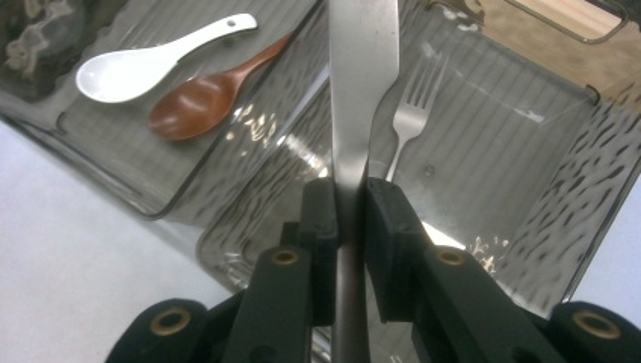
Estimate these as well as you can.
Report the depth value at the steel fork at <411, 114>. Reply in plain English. The steel fork at <411, 114> lies at roughly 9.6 inches from the camera.
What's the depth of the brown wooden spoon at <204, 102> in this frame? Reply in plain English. The estimated depth of the brown wooden spoon at <204, 102> from the camera is 8.9 inches.
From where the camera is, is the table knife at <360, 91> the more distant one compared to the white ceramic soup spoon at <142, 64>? No
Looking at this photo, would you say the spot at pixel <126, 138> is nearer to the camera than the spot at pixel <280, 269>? No
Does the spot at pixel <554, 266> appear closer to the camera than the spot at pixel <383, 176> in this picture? Yes
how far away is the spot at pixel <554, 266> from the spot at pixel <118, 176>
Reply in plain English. The distance from the spot at pixel <118, 176> to the spot at pixel <554, 266> is 11.2 inches.
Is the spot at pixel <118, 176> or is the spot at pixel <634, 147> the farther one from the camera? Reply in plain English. Of the spot at pixel <118, 176> and the spot at pixel <634, 147>, the one sitting further away is the spot at pixel <118, 176>.
